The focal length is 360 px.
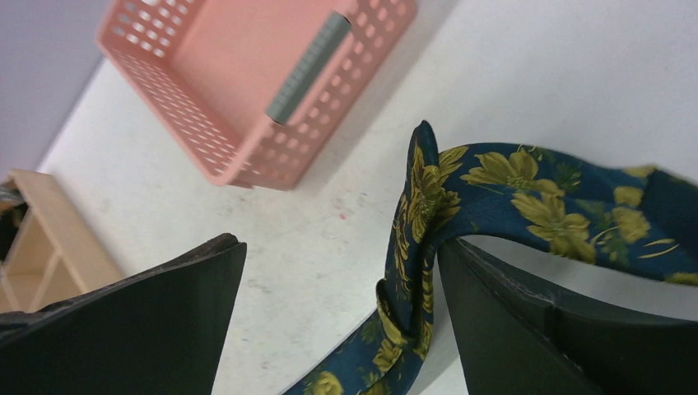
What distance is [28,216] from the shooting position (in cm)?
47.5

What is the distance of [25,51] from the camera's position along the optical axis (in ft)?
1.578

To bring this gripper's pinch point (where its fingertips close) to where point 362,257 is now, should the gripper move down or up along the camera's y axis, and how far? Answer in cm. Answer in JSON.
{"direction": "down", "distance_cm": 2.9}

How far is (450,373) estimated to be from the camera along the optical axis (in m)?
0.238

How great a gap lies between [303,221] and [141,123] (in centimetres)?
30.1

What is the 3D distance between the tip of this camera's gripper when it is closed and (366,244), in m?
0.136

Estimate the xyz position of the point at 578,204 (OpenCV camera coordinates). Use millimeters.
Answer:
(134, 4, 205)

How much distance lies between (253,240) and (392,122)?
17.0 cm

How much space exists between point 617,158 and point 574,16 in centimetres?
10.1

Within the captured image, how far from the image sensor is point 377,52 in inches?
11.02

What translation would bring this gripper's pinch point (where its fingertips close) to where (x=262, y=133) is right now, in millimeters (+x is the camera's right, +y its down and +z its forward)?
(-53, -61, 90)

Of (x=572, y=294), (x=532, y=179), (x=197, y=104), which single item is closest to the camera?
(x=572, y=294)

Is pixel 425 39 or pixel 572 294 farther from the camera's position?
pixel 425 39

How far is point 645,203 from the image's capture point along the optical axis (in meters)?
0.197

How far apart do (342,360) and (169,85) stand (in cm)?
33.4

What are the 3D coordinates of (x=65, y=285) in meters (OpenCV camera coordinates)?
(-0.352, 0.111, 0.442)

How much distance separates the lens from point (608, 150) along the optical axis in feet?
0.704

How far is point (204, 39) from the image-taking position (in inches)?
16.52

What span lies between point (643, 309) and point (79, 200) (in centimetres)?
64.0

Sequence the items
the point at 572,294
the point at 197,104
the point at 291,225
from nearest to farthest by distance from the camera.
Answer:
1. the point at 572,294
2. the point at 291,225
3. the point at 197,104

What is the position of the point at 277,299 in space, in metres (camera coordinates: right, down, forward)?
(-0.061, 0.091, 0.317)

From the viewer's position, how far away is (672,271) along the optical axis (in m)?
0.189

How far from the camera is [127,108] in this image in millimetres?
490

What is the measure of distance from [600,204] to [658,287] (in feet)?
0.173

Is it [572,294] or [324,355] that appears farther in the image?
[324,355]

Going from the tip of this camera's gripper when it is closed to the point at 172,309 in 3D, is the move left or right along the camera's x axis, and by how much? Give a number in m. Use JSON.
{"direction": "left", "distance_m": 0.041}
